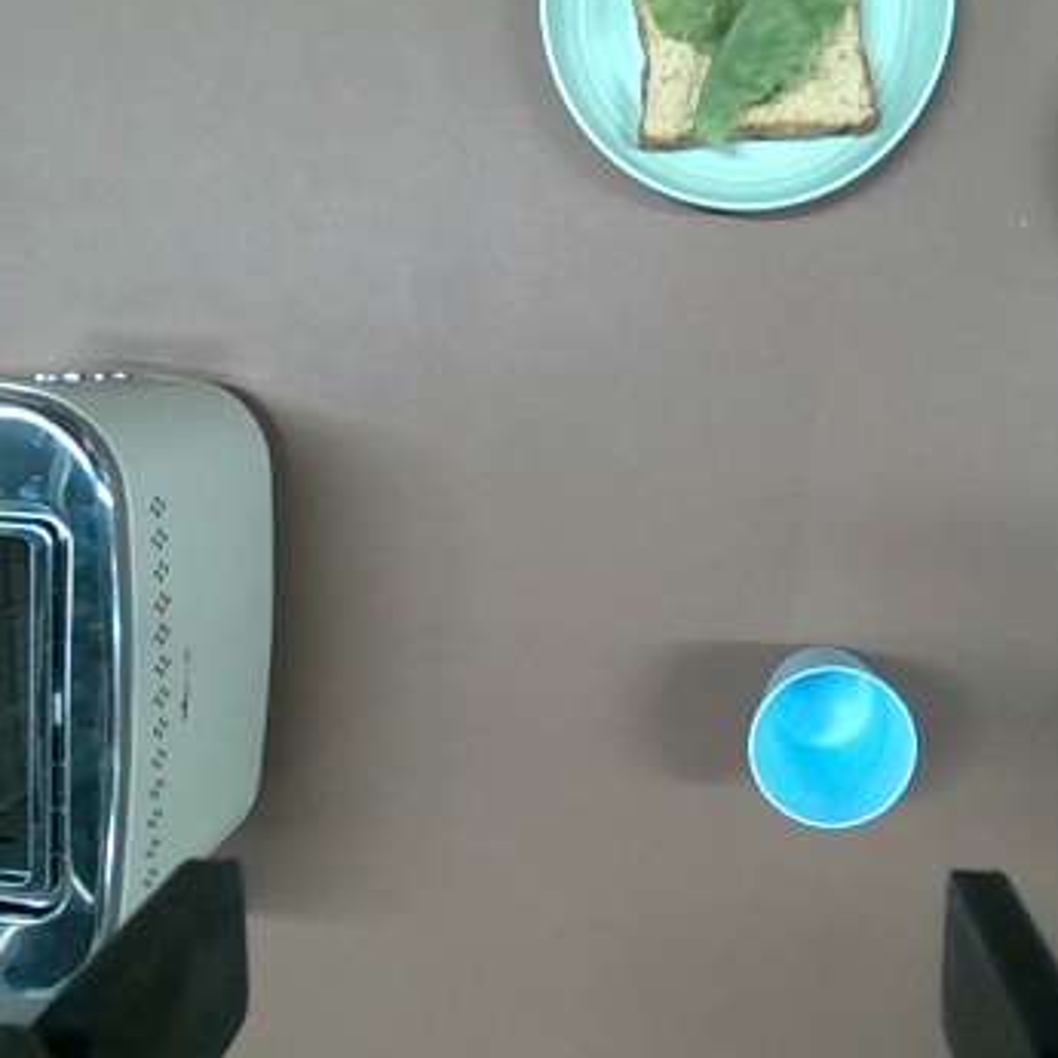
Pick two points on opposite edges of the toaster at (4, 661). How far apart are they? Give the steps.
Actual size ≈ 25.1 cm
Edge pixels: (4, 375), (4, 998)
Size in the image = 998 - 375 = 623 px
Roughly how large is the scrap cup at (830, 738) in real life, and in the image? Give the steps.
Actual size ≈ 8.3 cm
Edge pixels: (769, 800), (884, 685)
Size in the image = √((884 - 769)² + (800 - 685)²) = 163 px
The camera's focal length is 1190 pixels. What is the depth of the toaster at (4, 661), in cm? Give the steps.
Depth = focal length × actual size / size in the image = 1190 × 25.1 / 623 = 47.9 cm
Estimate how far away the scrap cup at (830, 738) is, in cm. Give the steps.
Depth = focal length × actual size / size in the image = 1190 × 8.3 / 163 = 60.6 cm
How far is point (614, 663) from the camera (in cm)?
63.3
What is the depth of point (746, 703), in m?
0.63
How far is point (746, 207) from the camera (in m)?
0.59
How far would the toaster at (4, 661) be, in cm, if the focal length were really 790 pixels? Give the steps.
Depth = focal length × actual size / size in the image = 790 × 25.1 / 623 = 31.8 cm
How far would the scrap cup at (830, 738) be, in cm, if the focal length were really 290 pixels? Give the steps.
Depth = focal length × actual size / size in the image = 290 × 8.3 / 163 = 14.8 cm
